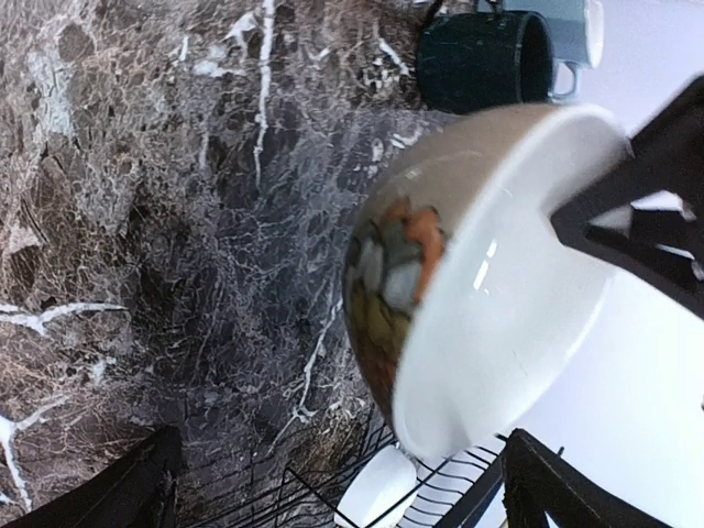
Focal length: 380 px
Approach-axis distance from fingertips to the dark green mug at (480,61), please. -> ~7.3 inches
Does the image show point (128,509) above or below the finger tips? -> below
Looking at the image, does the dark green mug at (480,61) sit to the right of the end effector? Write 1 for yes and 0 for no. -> 1
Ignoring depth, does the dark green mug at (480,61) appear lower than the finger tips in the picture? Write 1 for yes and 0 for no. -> 0
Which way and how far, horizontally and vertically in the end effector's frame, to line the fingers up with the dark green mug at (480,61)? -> right: 3.5 inches; up: 4.6 inches
